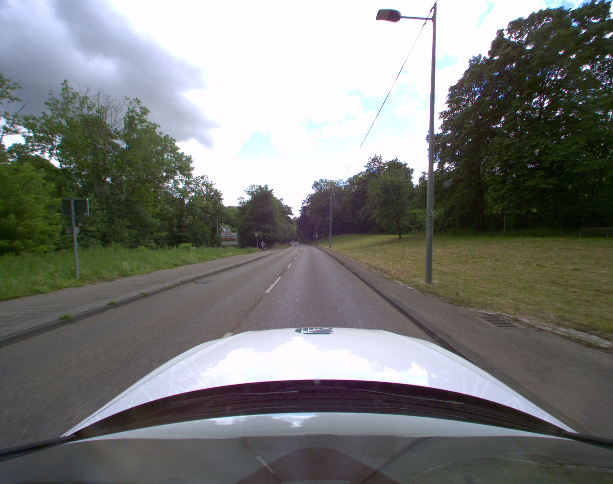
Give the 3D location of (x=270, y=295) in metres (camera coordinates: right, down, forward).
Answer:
(-1.14, 1.53, 6.51)

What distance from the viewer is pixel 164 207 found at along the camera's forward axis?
46.3 m

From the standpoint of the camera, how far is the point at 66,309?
4.94 m

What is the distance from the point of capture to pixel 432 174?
680cm

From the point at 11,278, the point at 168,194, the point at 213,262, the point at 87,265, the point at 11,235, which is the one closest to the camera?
the point at 11,278

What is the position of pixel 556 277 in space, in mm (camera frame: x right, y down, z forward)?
(6668, 998, 6231)

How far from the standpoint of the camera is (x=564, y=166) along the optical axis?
18204 mm

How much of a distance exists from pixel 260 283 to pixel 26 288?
6.18 meters

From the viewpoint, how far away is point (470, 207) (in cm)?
2773

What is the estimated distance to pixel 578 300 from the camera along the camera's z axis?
4.53m

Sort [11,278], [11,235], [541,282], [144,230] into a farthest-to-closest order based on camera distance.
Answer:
[144,230] → [11,235] → [11,278] → [541,282]

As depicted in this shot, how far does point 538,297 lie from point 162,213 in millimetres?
55949

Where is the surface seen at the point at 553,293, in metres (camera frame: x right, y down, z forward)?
(5.47, 1.17, 5.16)

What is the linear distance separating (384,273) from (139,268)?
1093 centimetres

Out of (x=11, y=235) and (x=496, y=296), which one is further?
(x=11, y=235)

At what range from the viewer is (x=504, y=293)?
5.40 m

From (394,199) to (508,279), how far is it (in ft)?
75.9

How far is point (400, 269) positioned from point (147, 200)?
33.2m

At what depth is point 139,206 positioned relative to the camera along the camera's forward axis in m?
31.8

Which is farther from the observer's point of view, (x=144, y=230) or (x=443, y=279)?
(x=144, y=230)

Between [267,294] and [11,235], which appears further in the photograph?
[11,235]

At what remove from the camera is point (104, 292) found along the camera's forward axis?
6522 mm

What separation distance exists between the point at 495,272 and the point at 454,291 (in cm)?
278
